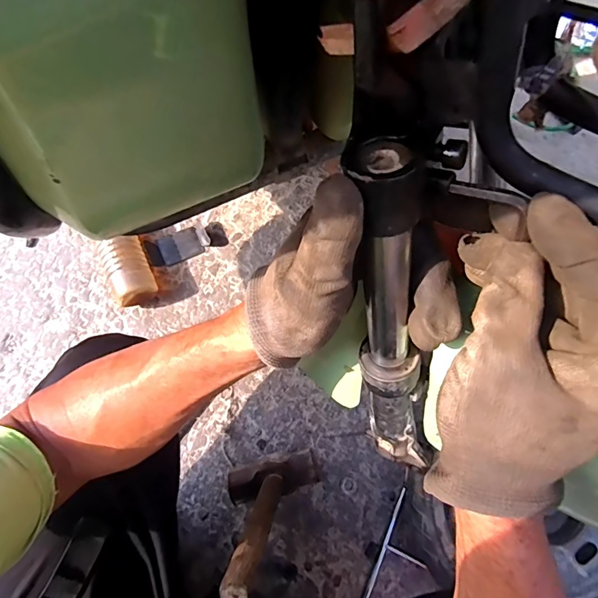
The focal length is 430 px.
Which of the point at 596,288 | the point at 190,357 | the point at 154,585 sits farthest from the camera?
the point at 154,585

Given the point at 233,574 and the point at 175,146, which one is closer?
the point at 175,146

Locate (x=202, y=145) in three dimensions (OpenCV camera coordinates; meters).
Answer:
(-0.071, -0.113, 0.313)

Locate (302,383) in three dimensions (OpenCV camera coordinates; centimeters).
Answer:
(0.6, 15.0, 75.2)

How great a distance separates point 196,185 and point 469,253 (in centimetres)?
22.3

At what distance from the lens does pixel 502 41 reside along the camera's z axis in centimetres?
15.8

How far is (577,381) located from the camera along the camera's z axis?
0.578 ft

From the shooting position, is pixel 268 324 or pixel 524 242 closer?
pixel 524 242

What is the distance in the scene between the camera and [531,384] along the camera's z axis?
0.180m

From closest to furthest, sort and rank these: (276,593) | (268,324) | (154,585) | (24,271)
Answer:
(268,324), (154,585), (276,593), (24,271)

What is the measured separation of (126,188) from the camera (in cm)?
31.7

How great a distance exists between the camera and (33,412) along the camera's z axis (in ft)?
1.079

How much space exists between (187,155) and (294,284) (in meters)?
0.166

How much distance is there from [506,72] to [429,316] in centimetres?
12.3

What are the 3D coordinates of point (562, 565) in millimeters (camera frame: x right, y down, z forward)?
(387, 392, 627)

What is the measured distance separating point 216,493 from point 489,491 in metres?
0.603

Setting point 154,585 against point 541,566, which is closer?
point 541,566

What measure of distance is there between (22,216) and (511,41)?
379 mm

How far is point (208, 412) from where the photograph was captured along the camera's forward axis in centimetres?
73.8

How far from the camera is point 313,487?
0.713 metres

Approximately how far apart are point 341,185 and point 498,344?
9.7cm

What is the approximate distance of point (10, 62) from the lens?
0.222 m

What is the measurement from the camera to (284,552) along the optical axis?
0.687m
